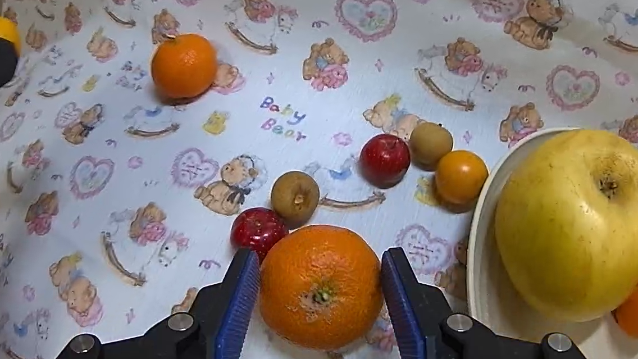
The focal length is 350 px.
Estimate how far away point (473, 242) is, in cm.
13.5
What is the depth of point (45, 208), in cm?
16.9
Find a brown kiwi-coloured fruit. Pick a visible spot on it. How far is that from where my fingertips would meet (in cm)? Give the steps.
Where the fingertips would meet: at (324, 262), depth ≈ 12.9 cm
Brown kiwi-coloured fruit: at (294, 192), depth ≈ 15.8 cm
Forward = object depth − fingertip depth = 15.8 − 12.9 = 2.9 cm
Right of the fingertips ≈ -1.3 cm
Down from the fingertips ≈ -2.5 cm
Straight-line distance = √(forward² + right² + down²) = √(2.9² + (-1.3)² + (-2.5)²) = 4.0 cm
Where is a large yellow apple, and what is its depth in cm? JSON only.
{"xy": [581, 213], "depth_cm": 9.5}
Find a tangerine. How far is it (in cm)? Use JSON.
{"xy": [319, 289], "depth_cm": 11.4}
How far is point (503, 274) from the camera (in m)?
0.144
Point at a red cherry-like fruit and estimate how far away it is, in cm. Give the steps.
Pixel: (384, 159)
Edge pixels: (362, 149), (406, 171)
Size in pixels = √((406 − 362)² + (171 − 149)²) = 49 px
Real size ≈ 2.6 cm
Depth = focal length × real size / size in pixels = 350 × 2.6 / 49 = 18.6 cm
